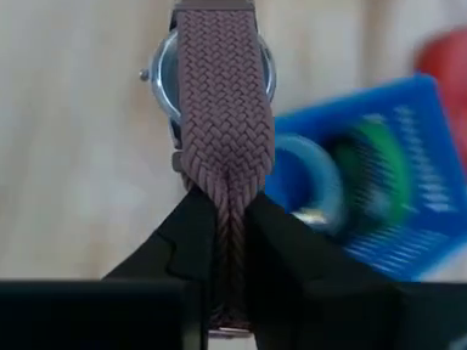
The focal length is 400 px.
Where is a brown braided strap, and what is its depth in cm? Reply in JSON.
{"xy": [226, 162], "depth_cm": 9.5}
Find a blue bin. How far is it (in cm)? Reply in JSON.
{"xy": [404, 248], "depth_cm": 25.3}
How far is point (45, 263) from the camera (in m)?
0.199
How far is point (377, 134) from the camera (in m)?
0.262
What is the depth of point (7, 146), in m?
0.201
